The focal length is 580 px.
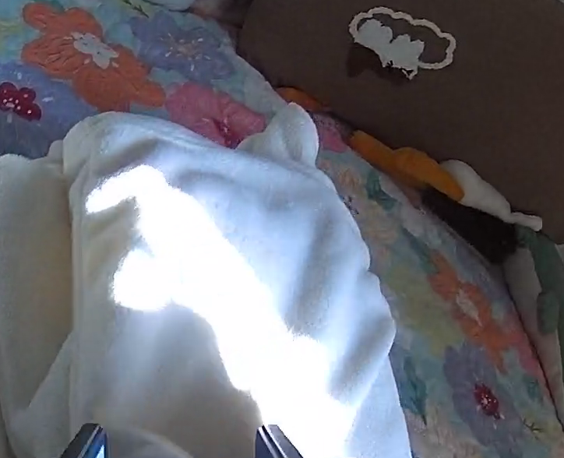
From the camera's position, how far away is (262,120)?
2.287 feet

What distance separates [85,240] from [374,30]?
658 millimetres

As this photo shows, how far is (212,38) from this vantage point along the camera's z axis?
74.3 cm

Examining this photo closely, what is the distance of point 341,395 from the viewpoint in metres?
0.264

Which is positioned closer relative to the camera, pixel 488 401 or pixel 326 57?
pixel 488 401

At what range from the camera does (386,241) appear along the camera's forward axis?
2.382 feet

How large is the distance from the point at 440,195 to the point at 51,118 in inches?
24.16

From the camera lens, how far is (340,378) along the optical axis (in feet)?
0.884

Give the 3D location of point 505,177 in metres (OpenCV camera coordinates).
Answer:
(0.361, -0.089, 0.895)

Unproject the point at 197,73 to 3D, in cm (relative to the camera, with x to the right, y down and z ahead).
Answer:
(-9.5, -18.7, 68.0)

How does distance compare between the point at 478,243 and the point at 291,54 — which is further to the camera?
the point at 478,243

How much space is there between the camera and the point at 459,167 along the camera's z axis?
86.5 centimetres

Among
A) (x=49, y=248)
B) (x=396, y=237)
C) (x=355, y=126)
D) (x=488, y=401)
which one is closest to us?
(x=49, y=248)

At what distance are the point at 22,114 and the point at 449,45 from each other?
1.982ft

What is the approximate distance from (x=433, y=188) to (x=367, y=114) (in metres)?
0.155

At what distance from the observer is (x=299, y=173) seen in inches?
14.20

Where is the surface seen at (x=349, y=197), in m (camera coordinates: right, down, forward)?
(0.085, -0.041, 0.737)

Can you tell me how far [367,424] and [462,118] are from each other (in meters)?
0.651

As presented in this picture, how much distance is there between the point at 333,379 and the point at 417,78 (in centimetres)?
63.2

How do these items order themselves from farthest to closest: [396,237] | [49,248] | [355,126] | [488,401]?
[355,126]
[396,237]
[488,401]
[49,248]

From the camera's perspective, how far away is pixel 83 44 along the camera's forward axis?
1.821 feet

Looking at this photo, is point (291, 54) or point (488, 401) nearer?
point (488, 401)

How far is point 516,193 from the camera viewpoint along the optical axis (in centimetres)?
91.0
